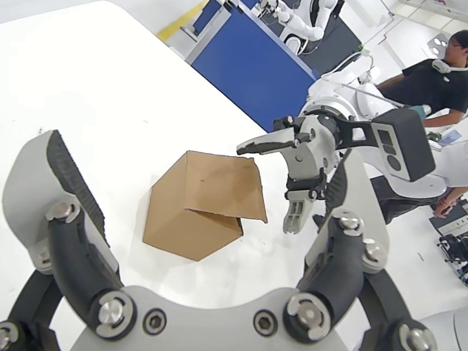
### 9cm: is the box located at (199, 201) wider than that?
Yes.

